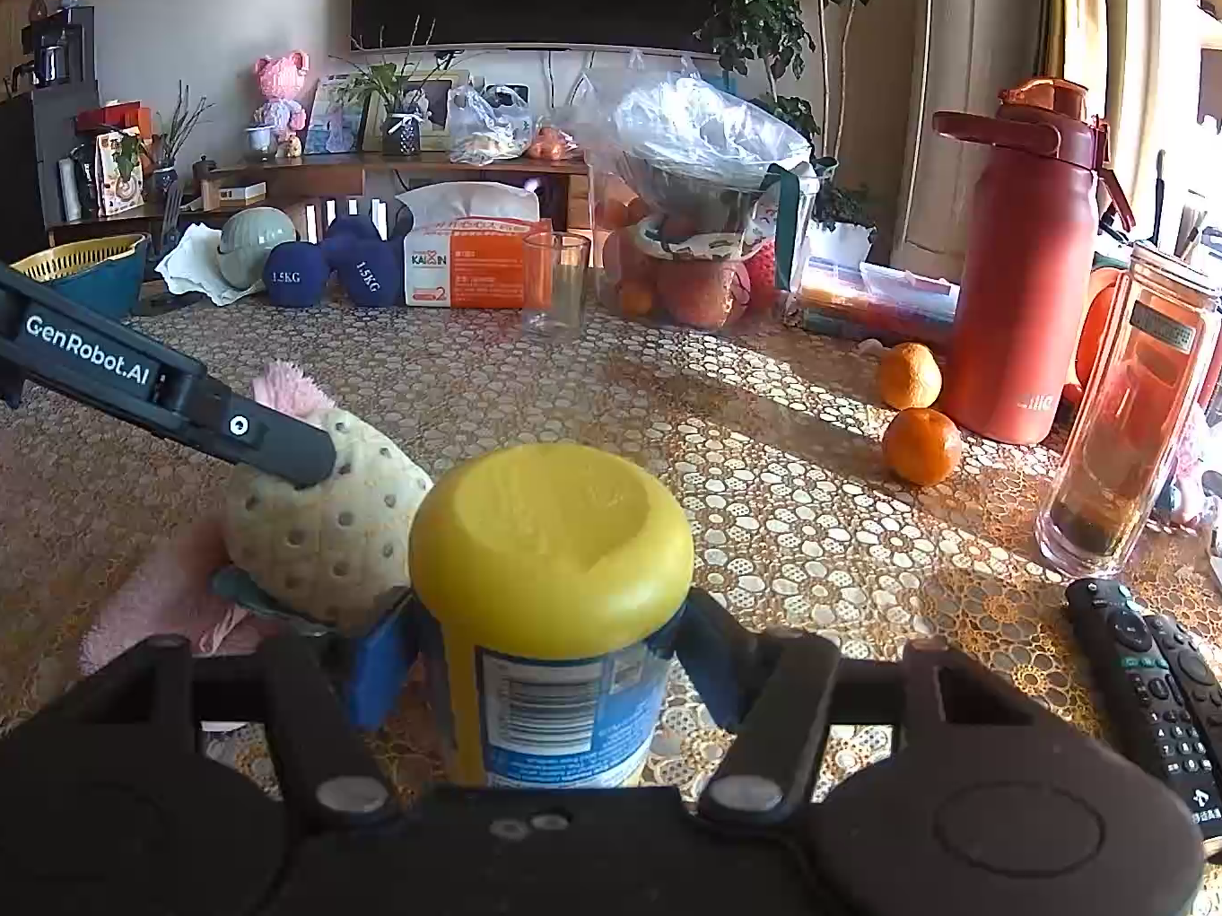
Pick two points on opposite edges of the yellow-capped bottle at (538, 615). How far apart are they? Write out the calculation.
Real size ≈ 4.4 cm
Edge pixels: (428, 615), (678, 615)
Size in pixels = 678 − 428 = 250 px
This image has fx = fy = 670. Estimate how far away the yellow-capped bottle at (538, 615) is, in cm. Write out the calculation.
Distance from the camera = focal length × real size ÷ size in pixels = 670 × 4.4 ÷ 250 = 11.8 cm
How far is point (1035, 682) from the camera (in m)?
0.222
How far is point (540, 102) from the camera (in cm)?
186.8
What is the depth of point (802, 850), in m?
0.049
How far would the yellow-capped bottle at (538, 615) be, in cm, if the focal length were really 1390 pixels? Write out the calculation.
Distance from the camera = focal length × real size ÷ size in pixels = 1390 × 4.4 ÷ 250 = 24.5 cm
